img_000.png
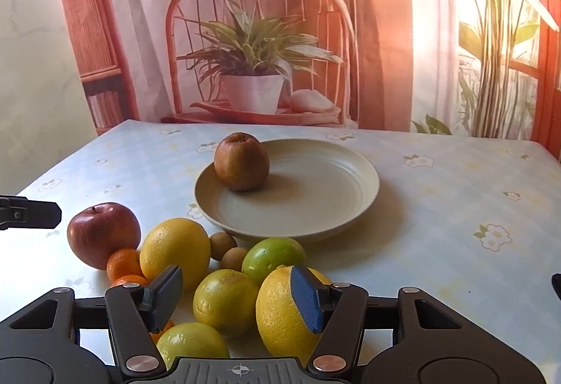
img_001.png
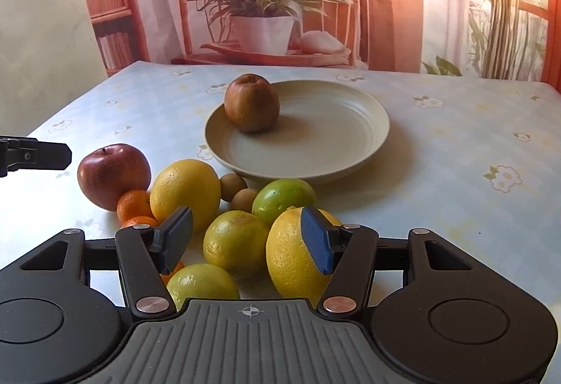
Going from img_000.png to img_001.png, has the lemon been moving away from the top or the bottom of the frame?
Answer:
the bottom
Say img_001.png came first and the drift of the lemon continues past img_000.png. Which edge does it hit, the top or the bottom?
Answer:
the bottom
